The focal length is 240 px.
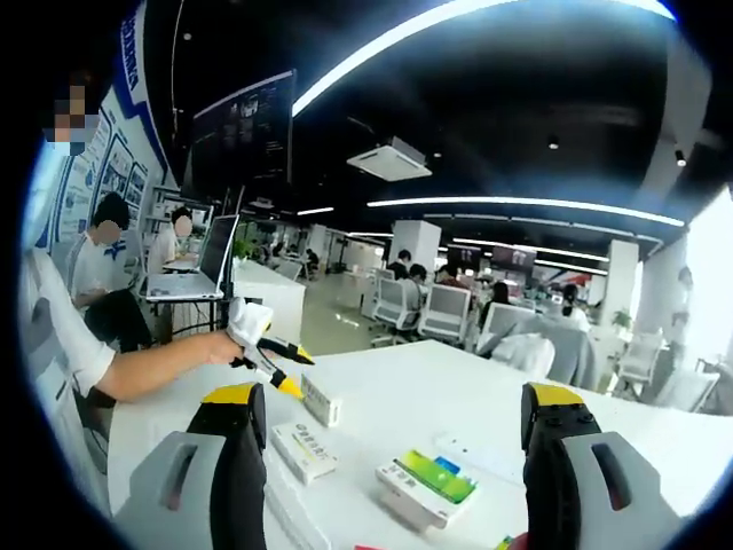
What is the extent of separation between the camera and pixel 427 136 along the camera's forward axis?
2750mm

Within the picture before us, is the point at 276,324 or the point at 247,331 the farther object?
the point at 276,324

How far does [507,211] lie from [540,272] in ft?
5.604

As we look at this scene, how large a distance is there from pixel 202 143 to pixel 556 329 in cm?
181.6

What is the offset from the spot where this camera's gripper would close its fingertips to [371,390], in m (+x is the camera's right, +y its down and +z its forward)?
(-0.059, 0.226, 0.445)

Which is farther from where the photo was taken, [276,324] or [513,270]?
[513,270]

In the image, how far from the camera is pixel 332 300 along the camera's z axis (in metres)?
5.014

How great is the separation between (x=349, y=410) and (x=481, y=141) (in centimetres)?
315.0

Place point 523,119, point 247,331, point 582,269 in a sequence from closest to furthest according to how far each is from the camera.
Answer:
point 247,331 < point 523,119 < point 582,269

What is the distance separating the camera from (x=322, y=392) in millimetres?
407

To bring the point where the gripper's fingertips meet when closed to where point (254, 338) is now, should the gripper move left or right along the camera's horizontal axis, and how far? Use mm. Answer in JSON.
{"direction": "left", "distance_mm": 242}

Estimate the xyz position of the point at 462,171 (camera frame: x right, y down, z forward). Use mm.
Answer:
(1130, -1707, 3466)

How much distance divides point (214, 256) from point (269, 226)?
5229mm

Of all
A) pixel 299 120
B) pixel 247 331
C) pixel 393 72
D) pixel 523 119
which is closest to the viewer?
pixel 247 331

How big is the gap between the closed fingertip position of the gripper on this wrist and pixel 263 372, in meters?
0.349

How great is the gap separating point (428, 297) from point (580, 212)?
12.733ft

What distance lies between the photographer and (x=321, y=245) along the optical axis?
5.522 meters

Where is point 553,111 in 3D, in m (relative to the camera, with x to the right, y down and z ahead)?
(1.623, -1.669, 1.571)

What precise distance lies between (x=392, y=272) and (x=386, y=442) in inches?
114.99

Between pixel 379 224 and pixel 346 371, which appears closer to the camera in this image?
pixel 346 371

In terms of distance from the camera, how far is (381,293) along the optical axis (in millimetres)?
3216

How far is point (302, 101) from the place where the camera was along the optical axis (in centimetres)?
183.0

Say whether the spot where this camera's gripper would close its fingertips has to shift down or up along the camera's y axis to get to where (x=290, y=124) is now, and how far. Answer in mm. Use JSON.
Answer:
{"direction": "up", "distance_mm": 491}

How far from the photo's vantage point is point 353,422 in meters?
0.424

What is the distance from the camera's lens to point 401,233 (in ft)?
17.731

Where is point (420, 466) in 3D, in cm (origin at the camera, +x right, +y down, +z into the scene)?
(4.1, 25.6, 25.8)

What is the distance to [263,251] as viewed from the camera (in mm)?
5141
